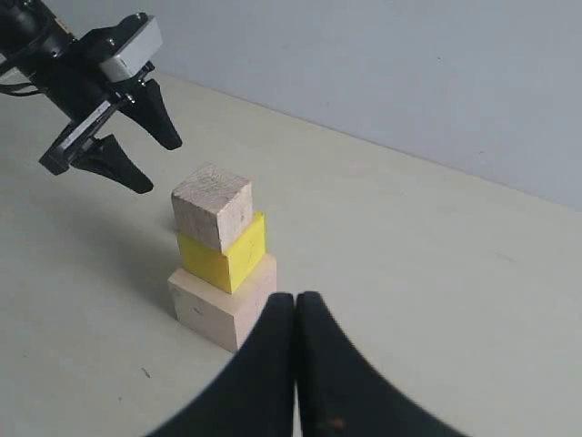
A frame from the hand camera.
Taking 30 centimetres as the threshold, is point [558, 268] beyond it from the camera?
Yes
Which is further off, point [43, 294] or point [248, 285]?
Point [43, 294]
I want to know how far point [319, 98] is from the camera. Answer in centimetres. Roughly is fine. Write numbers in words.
Seventy-six centimetres
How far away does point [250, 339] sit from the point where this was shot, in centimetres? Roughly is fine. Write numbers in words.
Nine centimetres
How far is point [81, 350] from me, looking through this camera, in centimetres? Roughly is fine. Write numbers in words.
Forty-nine centimetres
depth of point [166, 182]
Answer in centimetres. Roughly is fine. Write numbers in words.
Sixty-eight centimetres
